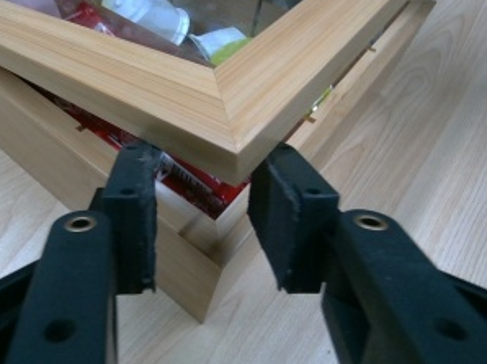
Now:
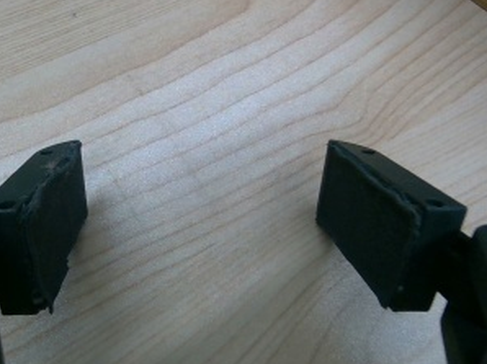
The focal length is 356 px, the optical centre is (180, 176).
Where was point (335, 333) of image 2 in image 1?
out of view
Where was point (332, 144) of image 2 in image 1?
on the gripper
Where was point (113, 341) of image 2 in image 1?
out of view
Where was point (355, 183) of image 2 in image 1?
on the gripper
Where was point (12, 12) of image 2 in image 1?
out of view
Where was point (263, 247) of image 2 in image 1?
out of view
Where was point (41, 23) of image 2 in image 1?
out of view
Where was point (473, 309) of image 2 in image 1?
on the gripper
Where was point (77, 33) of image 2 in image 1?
out of view
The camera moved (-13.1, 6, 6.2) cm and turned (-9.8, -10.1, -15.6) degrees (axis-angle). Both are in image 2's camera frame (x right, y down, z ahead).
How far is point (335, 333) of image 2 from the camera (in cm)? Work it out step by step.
Match in image 1: out of view, so can't triangulate
Depth: about 9.1 cm
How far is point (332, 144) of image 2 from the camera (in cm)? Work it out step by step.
Match in image 1: it moves with the camera, so can't triangulate
Depth: about 9.0 cm
